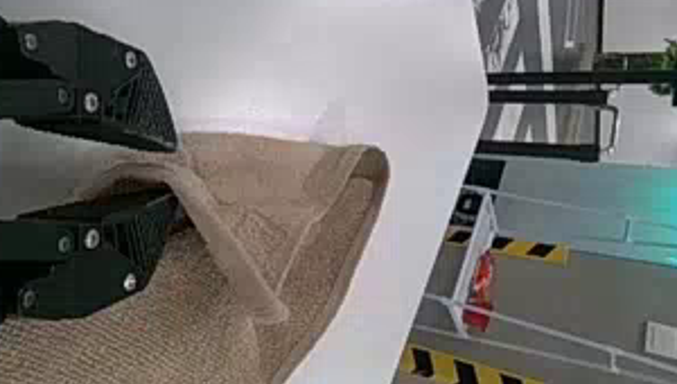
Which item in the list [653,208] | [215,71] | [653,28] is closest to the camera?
[215,71]

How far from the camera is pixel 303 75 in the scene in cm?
32.8

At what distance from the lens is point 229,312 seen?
0.813 feet

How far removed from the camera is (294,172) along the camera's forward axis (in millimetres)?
311

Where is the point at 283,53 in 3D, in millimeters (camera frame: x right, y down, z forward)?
(-35, -89, 309)

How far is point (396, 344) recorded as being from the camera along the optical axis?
0.517 m

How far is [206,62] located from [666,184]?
2.588 m

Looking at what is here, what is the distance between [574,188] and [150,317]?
8.340 feet

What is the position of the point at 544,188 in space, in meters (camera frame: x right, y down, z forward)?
(1.048, -0.018, 2.475)

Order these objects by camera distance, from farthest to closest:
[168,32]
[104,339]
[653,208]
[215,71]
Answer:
[653,208], [215,71], [168,32], [104,339]

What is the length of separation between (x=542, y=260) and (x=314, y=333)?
2187 mm

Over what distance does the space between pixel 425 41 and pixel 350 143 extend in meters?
0.176

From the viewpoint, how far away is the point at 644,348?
6.072ft

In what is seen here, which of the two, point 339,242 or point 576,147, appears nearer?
point 339,242

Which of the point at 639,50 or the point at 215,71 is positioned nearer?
the point at 215,71

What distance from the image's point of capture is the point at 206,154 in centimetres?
25.3

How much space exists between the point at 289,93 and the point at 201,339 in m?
0.162

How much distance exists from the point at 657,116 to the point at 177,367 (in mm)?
9325

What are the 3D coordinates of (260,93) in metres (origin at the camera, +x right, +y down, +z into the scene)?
(-0.047, -0.060, 0.295)

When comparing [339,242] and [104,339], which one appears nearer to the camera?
[104,339]

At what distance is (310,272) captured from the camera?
0.960ft

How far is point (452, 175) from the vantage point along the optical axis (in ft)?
2.027

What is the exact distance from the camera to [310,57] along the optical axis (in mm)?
333
